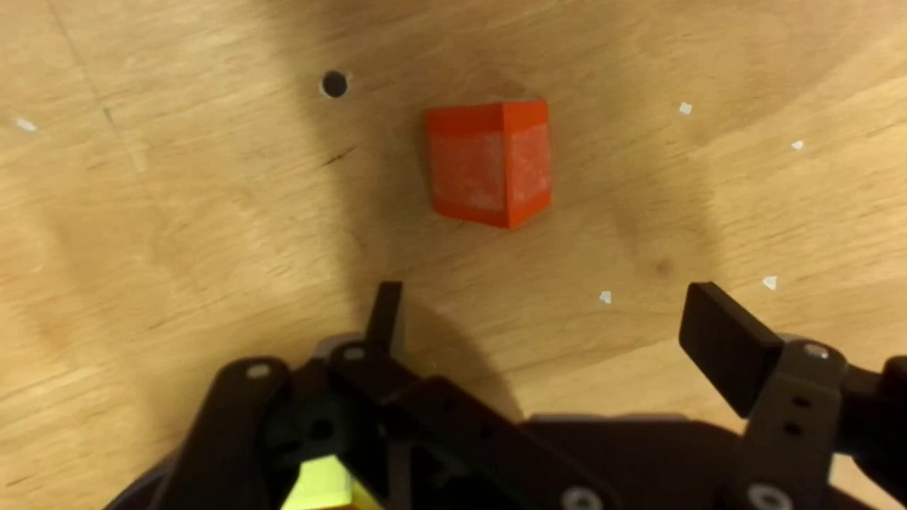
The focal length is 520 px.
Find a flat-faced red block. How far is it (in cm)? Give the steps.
Location: (489, 149)
Opposite edges: (486, 105), (493, 225)
Size in pixels = √((493 − 486)² + (225 − 105)²) = 120 px
True size ≈ 3.9 cm
Distance = focal length × true size / size in pixels = 520 × 3.9 / 120 = 16.9 cm
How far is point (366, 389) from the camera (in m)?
0.101
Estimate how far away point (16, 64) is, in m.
0.180
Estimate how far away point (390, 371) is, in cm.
10.7
